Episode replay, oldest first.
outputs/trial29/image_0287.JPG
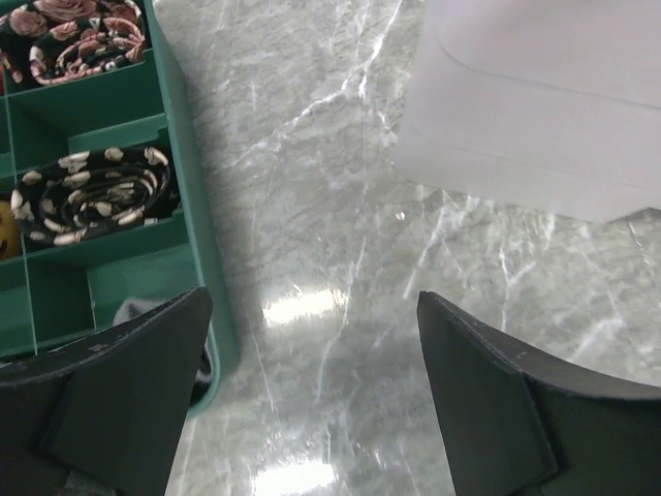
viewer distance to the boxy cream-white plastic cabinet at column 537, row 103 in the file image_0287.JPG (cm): 19
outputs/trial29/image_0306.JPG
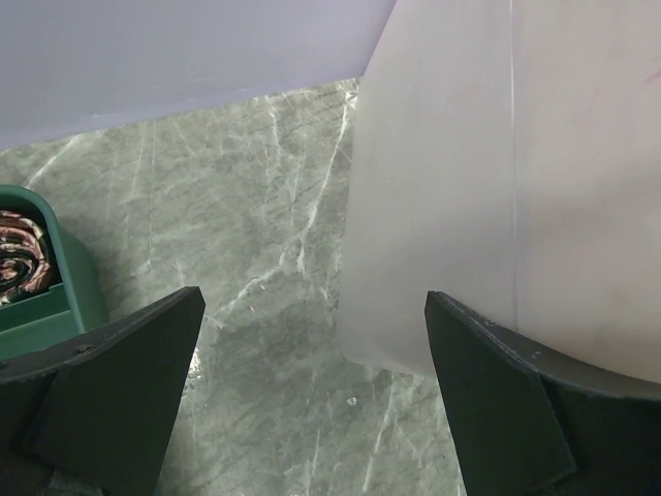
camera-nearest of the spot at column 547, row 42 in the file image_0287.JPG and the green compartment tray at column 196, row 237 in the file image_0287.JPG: spot at column 547, row 42 in the file image_0287.JPG
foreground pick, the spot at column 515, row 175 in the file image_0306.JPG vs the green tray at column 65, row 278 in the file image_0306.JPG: spot at column 515, row 175 in the file image_0306.JPG
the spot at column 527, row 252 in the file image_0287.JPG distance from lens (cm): 32
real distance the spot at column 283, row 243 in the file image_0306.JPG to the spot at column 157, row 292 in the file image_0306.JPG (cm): 11
